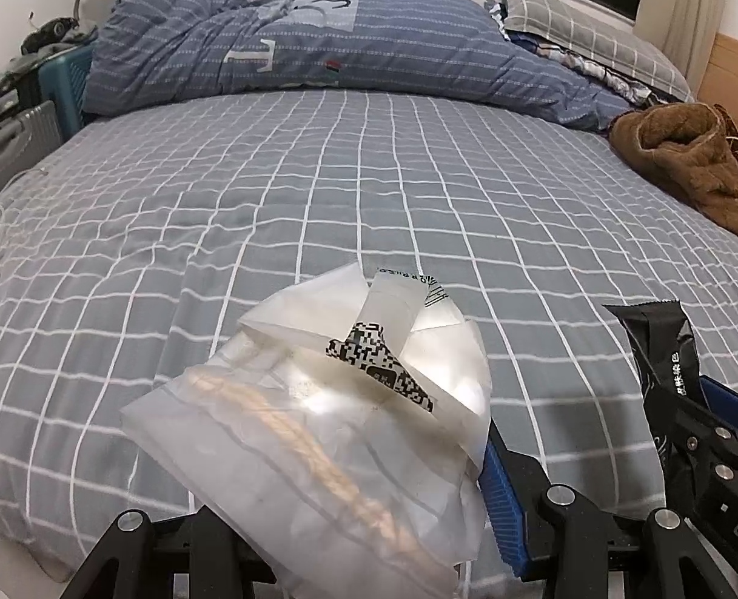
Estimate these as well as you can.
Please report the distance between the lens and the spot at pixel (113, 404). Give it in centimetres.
19.4

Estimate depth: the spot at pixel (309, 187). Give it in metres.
0.398

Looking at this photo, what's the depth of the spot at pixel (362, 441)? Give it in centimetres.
7.9

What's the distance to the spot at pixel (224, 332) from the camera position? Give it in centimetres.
23.3

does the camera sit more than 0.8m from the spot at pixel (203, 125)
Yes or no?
No.

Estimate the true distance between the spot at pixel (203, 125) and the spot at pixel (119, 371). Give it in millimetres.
581

